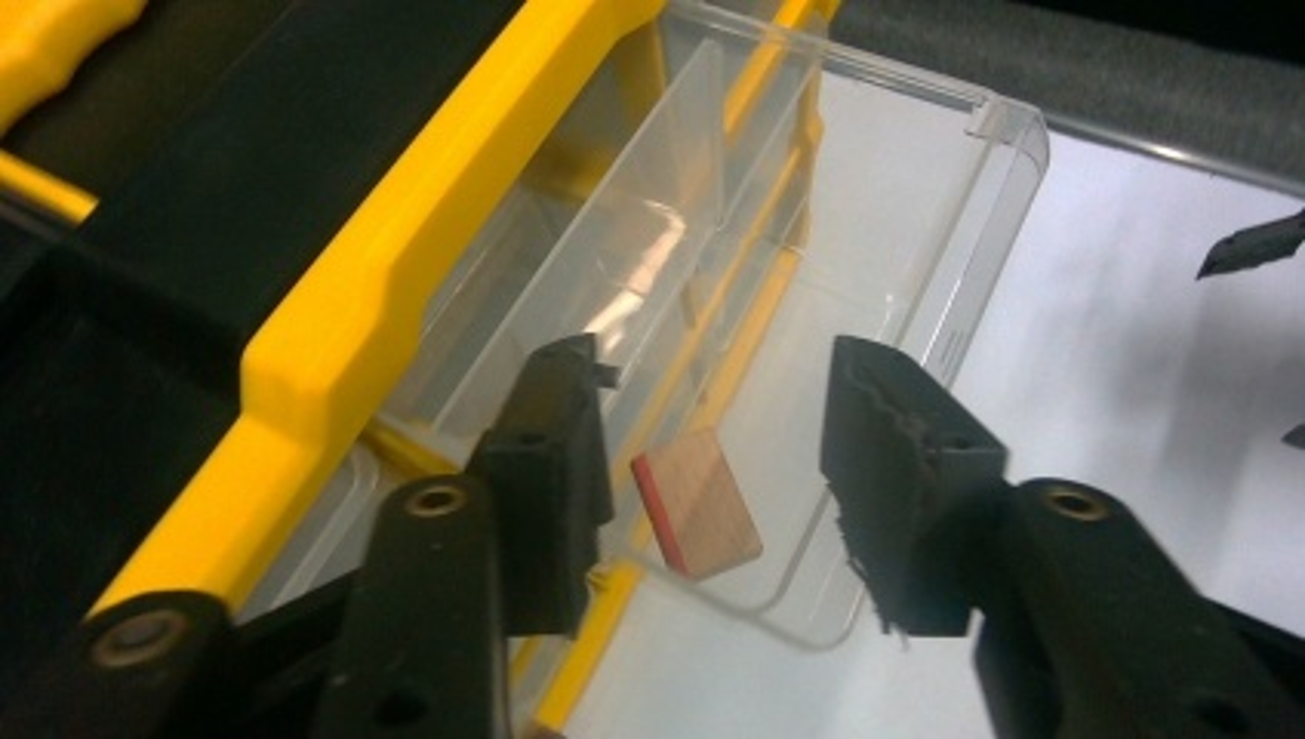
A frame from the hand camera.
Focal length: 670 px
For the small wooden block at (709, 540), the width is 2.5 centimetres.
